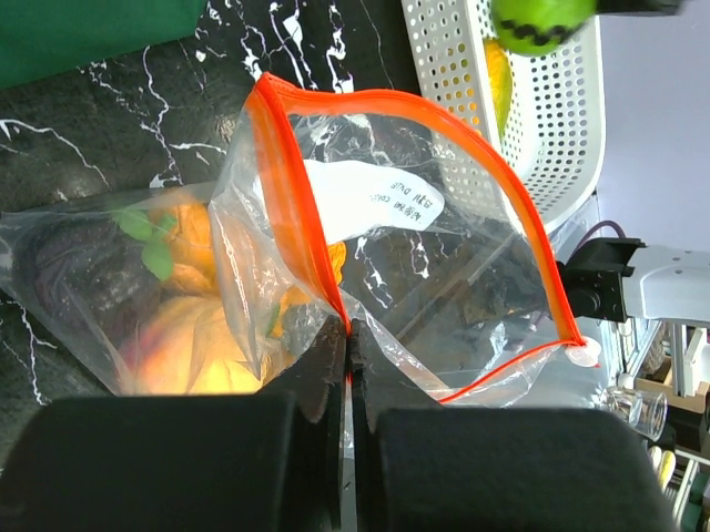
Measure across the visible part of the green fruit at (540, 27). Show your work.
Actual size ≈ 6.9 cm
Edges: (495, 27), (581, 27)
Apparent size = 581 - 495 = 86 px
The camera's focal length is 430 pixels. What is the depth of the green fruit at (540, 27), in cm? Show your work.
Depth = focal length · actual size / apparent size = 430 · 6.9 / 86 = 34.5 cm
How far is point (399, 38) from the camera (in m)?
0.389
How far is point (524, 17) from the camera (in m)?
0.346
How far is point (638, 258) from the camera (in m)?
0.429
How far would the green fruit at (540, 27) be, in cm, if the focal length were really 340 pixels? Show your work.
Depth = focal length · actual size / apparent size = 340 · 6.9 / 86 = 27.3 cm
